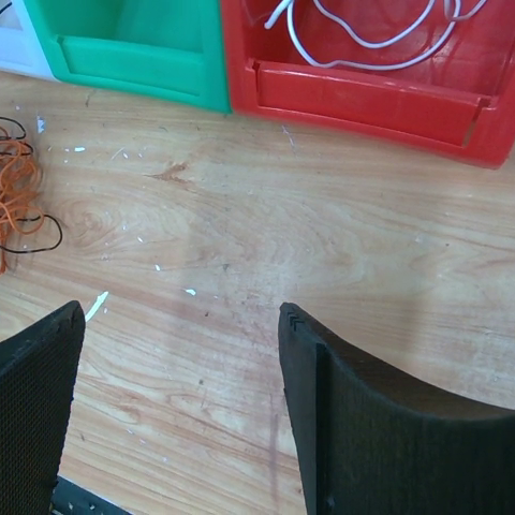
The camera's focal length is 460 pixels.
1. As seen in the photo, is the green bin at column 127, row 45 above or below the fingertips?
above
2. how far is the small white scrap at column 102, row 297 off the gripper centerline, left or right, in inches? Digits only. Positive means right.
-2.2
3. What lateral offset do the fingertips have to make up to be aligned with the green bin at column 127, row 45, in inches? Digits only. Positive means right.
-1.3
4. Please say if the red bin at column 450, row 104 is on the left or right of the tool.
right
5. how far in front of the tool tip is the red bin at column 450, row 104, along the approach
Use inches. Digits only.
2.9
